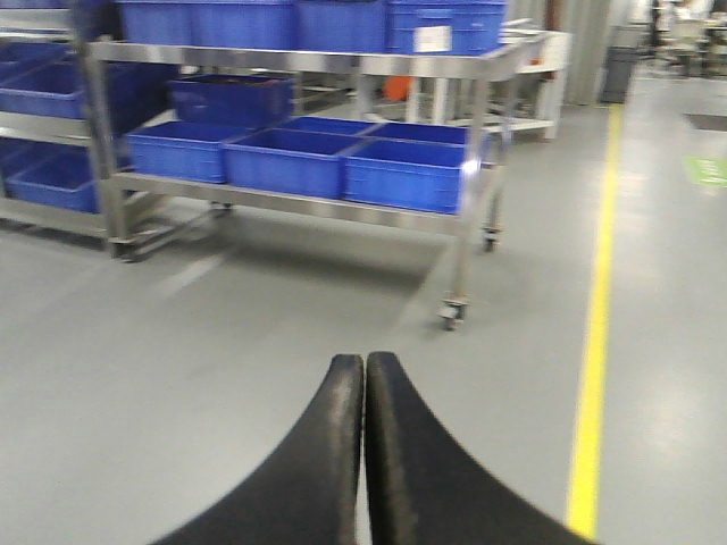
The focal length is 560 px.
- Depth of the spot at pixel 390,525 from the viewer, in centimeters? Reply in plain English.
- The spot at pixel 390,525 is at a depth of 7 centimeters.
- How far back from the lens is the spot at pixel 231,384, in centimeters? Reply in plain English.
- The range from the camera to the spot at pixel 231,384 is 148 centimeters.
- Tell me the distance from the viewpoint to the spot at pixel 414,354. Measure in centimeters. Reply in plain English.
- As far as I can tell, the spot at pixel 414,354 is 161 centimeters from the camera.
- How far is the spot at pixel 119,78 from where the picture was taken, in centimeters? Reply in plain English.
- The camera is separated from the spot at pixel 119,78 by 235 centimeters.
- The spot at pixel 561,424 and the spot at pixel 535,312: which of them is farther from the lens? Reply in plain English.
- Of the spot at pixel 561,424 and the spot at pixel 535,312, the more distant from the viewpoint is the spot at pixel 535,312.
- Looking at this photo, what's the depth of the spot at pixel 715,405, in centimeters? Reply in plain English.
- The scene depth at the spot at pixel 715,405 is 159 centimeters.
